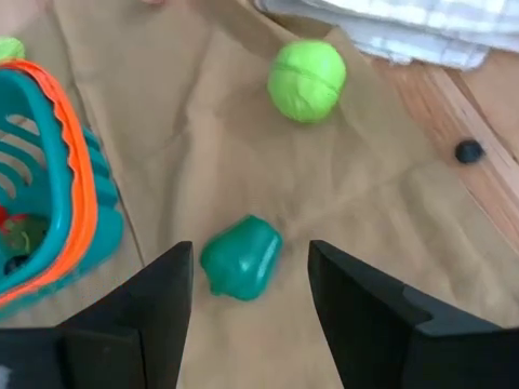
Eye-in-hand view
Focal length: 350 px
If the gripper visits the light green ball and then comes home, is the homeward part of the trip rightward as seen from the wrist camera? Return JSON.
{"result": "no"}

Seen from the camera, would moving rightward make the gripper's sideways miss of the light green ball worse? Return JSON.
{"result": "no"}

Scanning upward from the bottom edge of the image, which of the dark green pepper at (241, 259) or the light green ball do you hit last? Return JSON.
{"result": "the light green ball"}

